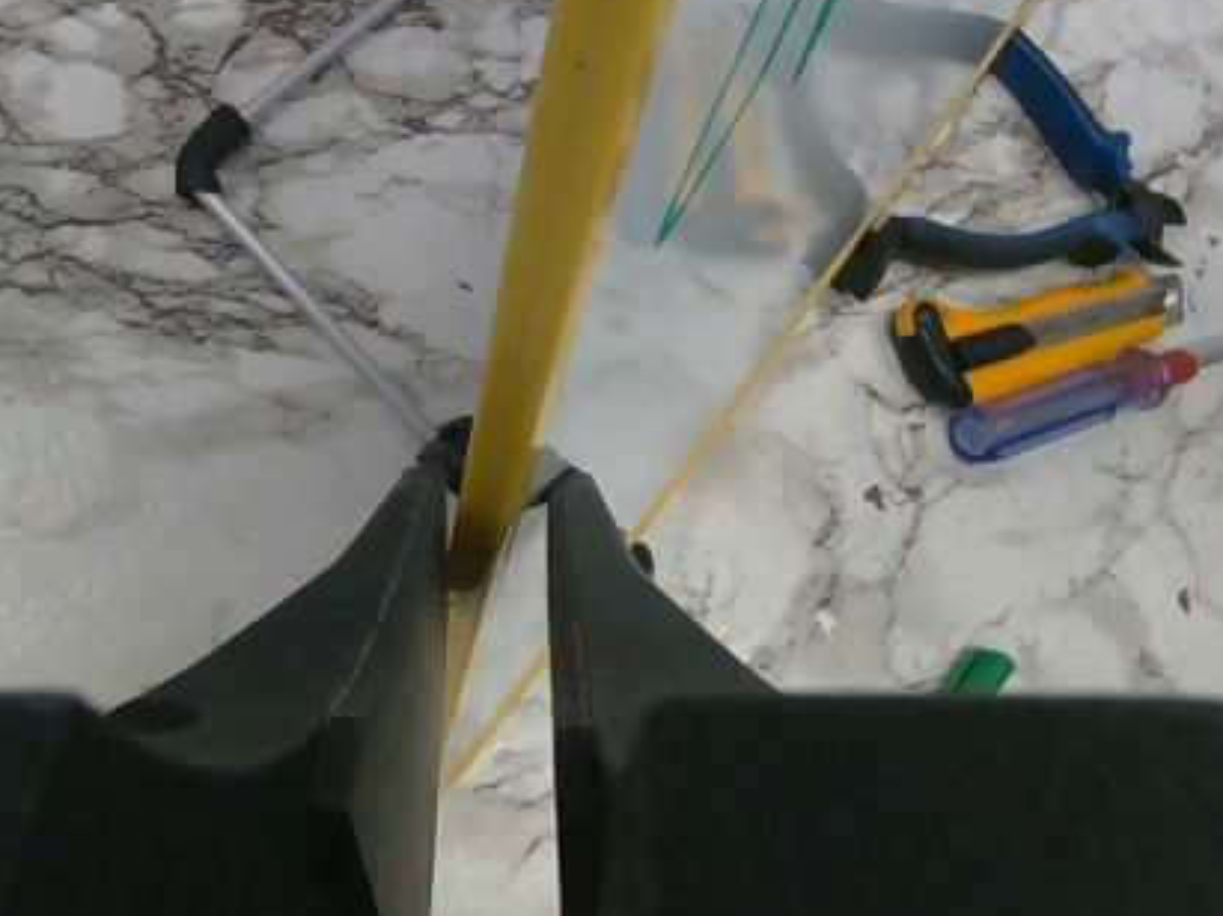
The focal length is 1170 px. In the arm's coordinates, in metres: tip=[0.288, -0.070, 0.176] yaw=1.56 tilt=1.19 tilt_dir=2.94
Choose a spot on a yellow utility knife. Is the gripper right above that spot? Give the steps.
Yellow utility knife: at (965, 358)
Going straight down, the gripper lands at: (245, 584)
Gap right in the image ≈ 0.228 m
Gap up in the image ≈ 0.080 m
Image right, in the arm's axes = (cos(yaw), sin(yaw)) = (cos(1.56), sin(1.56)) = (0.011, 1.000)
Image up, in the arm's axes = (-sin(yaw), cos(yaw)) = (-1.000, 0.011)
Move = gap right · image right + gap up · image up = 0.228 · (0.011, 1.000) + 0.080 · (-1.000, 0.011) = (-0.077, 0.229) m
New position = tip + move = (0.288, -0.070) + (-0.077, 0.229) = (0.211, 0.159) m
Distance to move = √((-0.077)² + 0.229²) = 0.242 m
Lined up (within 0.02 m)? 0.242 ≥ 0.02, so no
